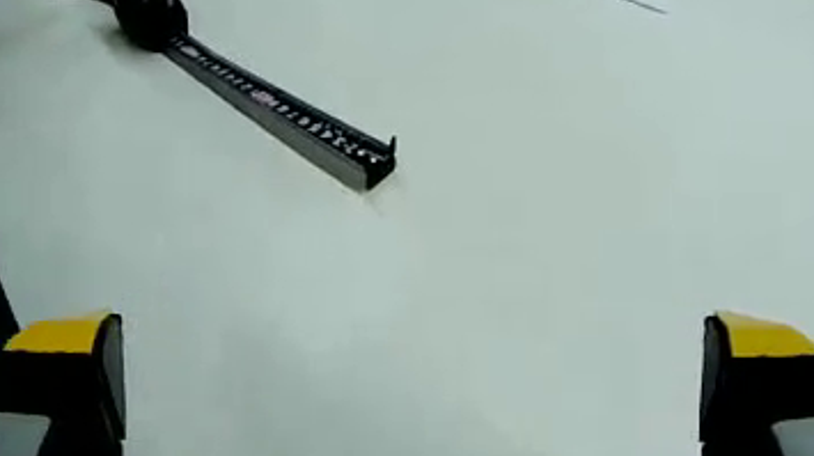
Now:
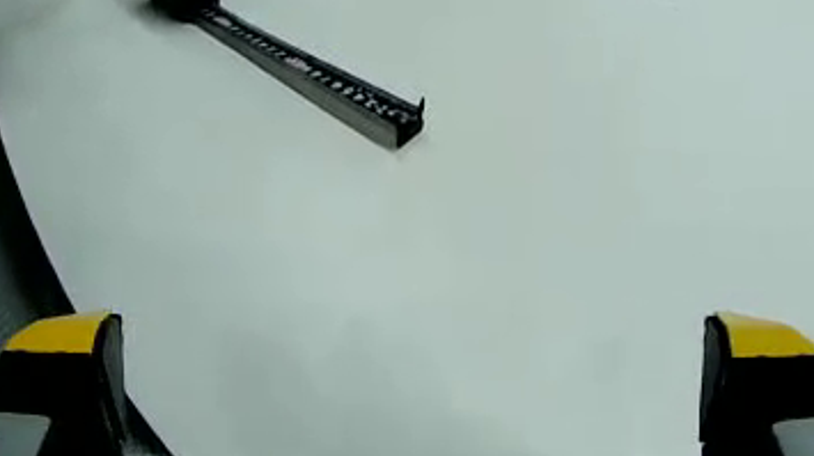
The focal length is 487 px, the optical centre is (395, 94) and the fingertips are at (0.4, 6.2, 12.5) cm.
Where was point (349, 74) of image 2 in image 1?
[317, 109]
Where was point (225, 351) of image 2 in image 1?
[196, 384]
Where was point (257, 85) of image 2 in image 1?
[225, 121]
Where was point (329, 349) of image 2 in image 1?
[306, 379]
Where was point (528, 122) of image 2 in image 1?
[511, 154]
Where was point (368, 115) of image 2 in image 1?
[336, 155]
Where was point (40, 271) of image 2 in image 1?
[0, 314]
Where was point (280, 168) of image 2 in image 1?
[243, 211]
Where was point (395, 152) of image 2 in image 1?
[365, 194]
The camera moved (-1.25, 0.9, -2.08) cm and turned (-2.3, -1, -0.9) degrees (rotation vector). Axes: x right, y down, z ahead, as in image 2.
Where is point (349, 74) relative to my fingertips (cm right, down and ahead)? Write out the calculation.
Same point in image 1: (317, 109)
Lens distortion: small
Corrected for the turn = (317, 109) rotated by (2.3, 1, 0.9) degrees = (326, 88)
Disparity in x = 326 - 349 = -23 px
Pixels from centre = 326 - 395 = -69 px
Depth = (focal length * move right - pixels from centre * move ahead) / disparity = (487 * (-1.25) - (-69) * (-2.08)) / (-23) = (-608.75 - 143.52) / (-23) = -752.27 / (-23) = 32.7 cm
Right of the camera = (x - centre x) * depth / focal length = (349 - 395) * 32.7 / 487 = -3.1 cm
Down from the camera = (y - centre y) * depth / focal length = (74 - 94) * 32.7 / 487 = -1.3 cm
From the fingertips = (right, down, depth) - fingertips = (-3.1, -1.3, 32.7) - (0.4, 6.2, 12.5) = (-3.5, -7.5, 20.2) cm
Would closing now pinch that exact spot? no
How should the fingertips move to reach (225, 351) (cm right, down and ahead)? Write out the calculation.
Same point in image 1: (196, 384)
Lens distortion: too large to triangulate
Depth by eye ≈ 19.0 cm
Right of the camera ≈ -7.7 cm
Down from the camera ≈ 11.7 cm
From the fingertips = (right, down, depth) - fingertips = (-7.7, 11.7, 19.0) - (0.4, 6.2, 12.5) = (-8.1, 5.5, 6.5) cm
Would closing now pinch that exact spot? no
